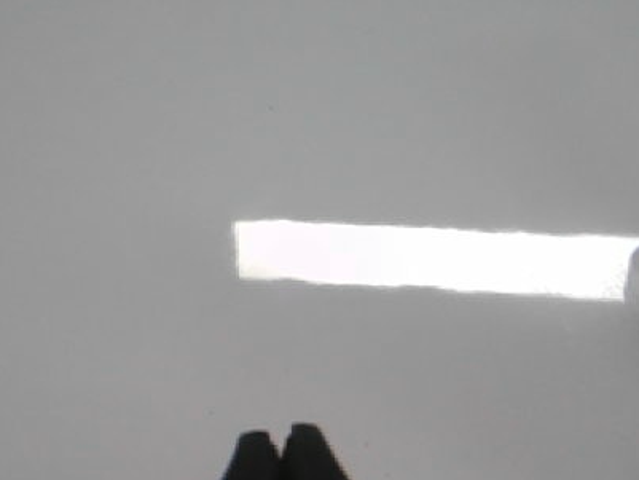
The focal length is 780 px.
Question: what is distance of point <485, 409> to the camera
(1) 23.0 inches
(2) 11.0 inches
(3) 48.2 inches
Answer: (2)

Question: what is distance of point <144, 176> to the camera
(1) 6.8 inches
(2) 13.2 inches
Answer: (2)

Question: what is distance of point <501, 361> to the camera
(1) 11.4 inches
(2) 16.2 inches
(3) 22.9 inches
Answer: (1)

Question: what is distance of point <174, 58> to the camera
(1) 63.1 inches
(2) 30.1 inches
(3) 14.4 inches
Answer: (3)

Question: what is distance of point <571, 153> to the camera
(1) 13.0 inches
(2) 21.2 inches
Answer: (1)

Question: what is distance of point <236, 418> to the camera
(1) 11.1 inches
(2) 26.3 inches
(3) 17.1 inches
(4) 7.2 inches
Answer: (1)

